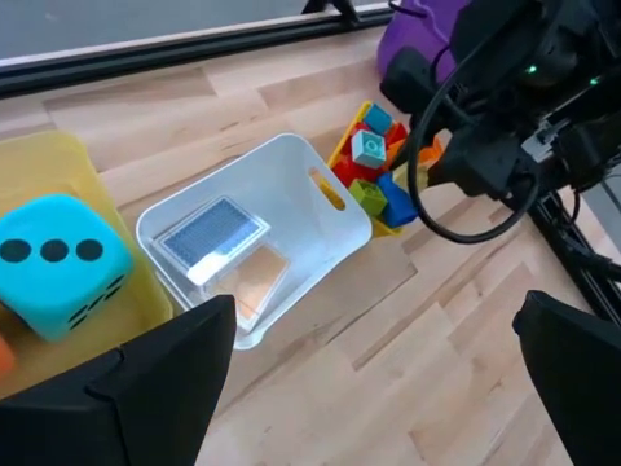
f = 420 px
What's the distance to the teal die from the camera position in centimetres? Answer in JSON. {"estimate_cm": 28.2}
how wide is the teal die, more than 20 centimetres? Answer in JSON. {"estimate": false}
